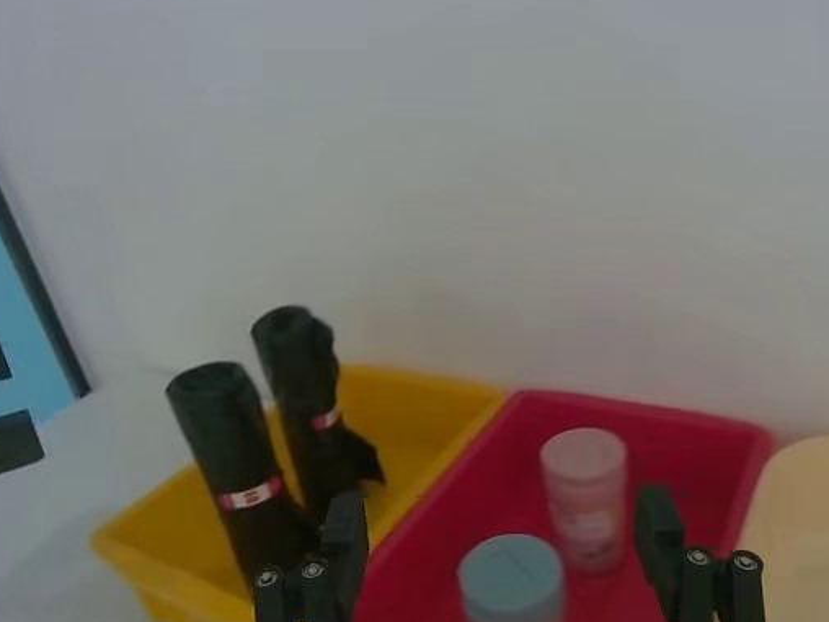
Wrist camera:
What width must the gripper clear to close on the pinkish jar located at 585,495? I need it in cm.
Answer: 4.8 centimetres.
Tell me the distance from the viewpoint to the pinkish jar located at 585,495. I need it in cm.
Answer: 37.0 centimetres.
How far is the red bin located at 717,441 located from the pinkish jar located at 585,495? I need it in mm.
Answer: 107 millimetres.
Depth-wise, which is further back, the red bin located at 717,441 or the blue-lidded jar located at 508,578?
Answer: The red bin.
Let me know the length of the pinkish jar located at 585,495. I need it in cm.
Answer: 8.8 centimetres.
